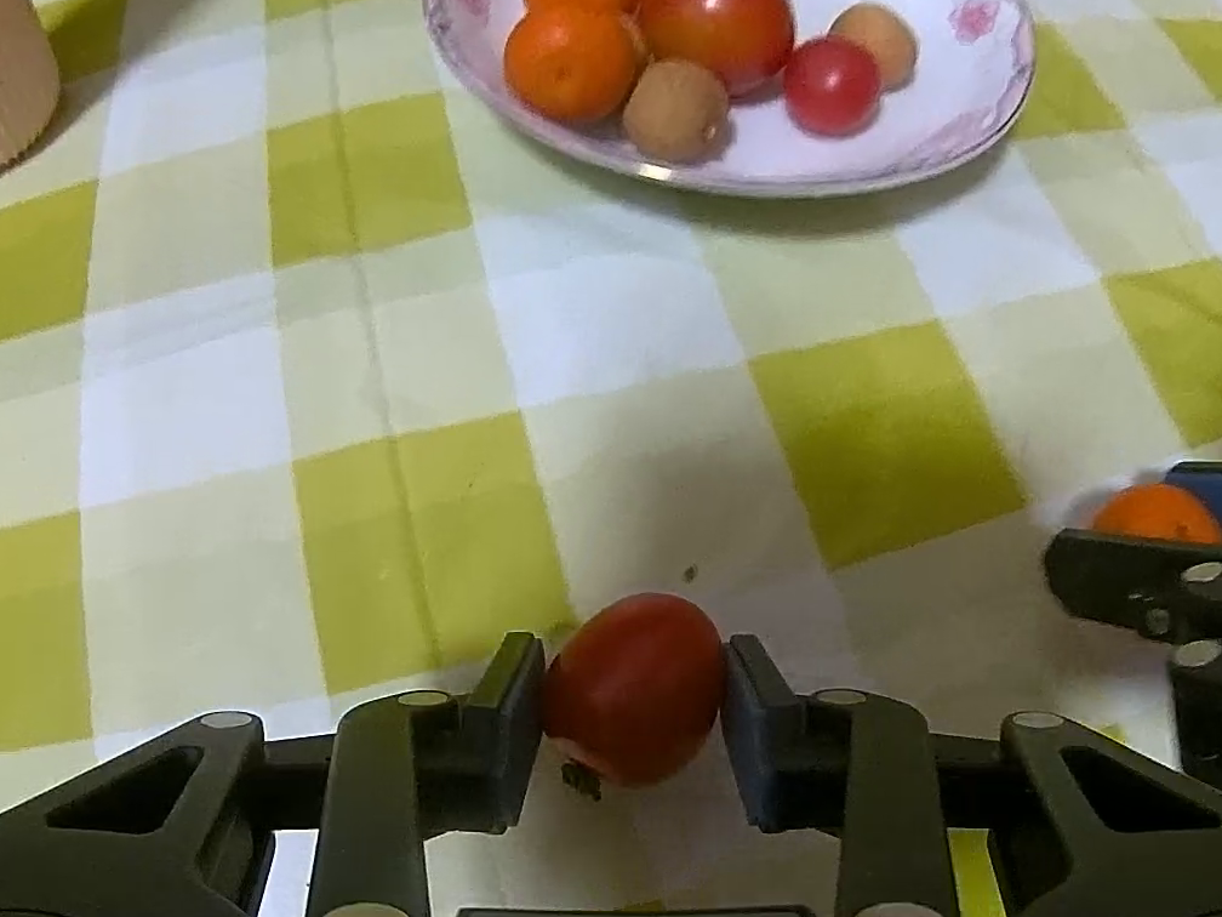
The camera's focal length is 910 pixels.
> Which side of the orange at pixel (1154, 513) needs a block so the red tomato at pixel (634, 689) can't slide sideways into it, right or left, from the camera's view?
Left.
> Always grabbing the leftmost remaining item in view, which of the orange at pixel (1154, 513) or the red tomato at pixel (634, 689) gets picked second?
The orange.
